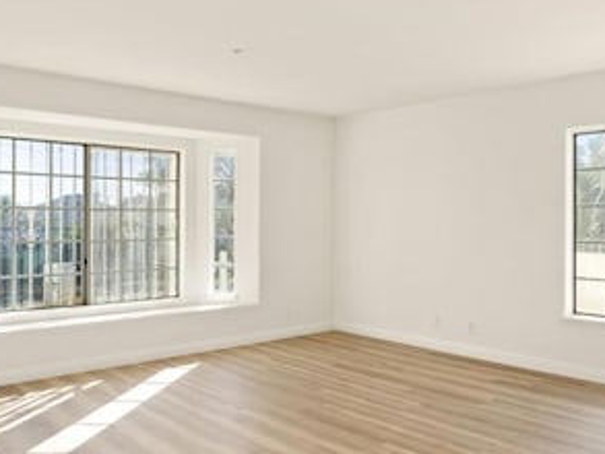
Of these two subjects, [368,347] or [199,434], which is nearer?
[199,434]

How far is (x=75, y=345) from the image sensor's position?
5696 mm

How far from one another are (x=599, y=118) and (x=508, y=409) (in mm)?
2562

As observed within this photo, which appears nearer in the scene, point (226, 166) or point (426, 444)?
point (426, 444)

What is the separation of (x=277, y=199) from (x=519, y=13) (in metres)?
3.98

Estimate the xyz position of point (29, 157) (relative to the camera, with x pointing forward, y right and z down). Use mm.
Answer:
(6111, -2548, -654)

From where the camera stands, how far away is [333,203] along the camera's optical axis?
25.0 feet

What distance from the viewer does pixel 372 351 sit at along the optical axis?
619cm

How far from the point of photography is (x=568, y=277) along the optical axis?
5.14 m

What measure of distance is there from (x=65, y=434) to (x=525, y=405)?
10.2ft

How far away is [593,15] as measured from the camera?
3560 mm

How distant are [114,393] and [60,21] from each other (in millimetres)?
2730

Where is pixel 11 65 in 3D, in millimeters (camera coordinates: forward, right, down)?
(5244, -2325, -1313)

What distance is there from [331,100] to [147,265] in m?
2.65

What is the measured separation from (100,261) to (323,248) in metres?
2.55

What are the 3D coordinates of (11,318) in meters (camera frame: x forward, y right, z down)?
(5.81, -2.59, 0.84)

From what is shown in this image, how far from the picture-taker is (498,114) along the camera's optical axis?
5661 millimetres

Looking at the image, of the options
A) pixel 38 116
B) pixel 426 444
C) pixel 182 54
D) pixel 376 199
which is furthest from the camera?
pixel 376 199

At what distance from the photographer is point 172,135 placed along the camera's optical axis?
6712 millimetres

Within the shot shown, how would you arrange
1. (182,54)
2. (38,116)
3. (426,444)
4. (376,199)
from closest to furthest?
(426,444)
(182,54)
(38,116)
(376,199)

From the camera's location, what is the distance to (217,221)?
23.4 ft

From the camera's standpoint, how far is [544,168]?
17.3ft

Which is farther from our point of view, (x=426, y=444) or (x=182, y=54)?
(x=182, y=54)
